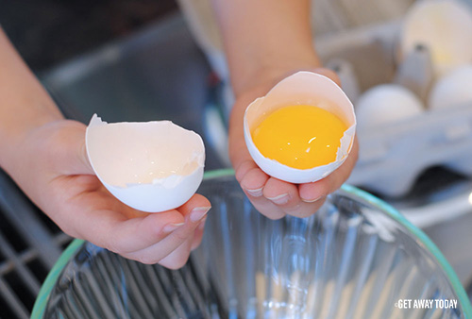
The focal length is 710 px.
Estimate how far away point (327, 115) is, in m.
0.278
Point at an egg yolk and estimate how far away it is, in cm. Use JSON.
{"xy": [299, 136], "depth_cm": 27.2}
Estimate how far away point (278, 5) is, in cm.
35.3
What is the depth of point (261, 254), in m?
0.295
